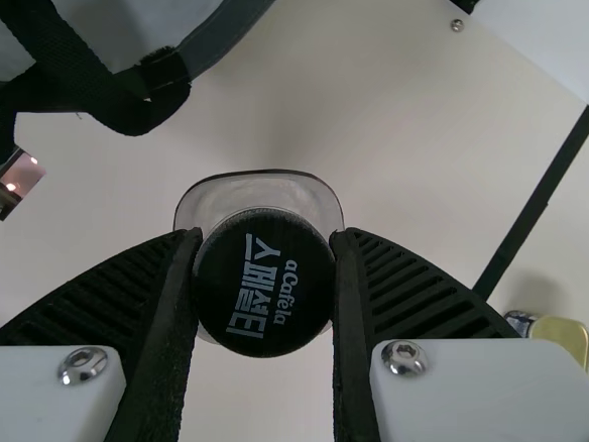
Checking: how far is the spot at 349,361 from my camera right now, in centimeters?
About 7.0 centimeters.
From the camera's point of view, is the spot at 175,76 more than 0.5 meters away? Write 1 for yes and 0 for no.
0
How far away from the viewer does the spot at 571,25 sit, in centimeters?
About 34.5 centimeters.
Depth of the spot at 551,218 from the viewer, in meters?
About 0.394 meters.
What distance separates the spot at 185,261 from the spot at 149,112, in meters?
About 0.154 meters.
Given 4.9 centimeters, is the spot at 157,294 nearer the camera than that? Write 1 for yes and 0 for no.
0
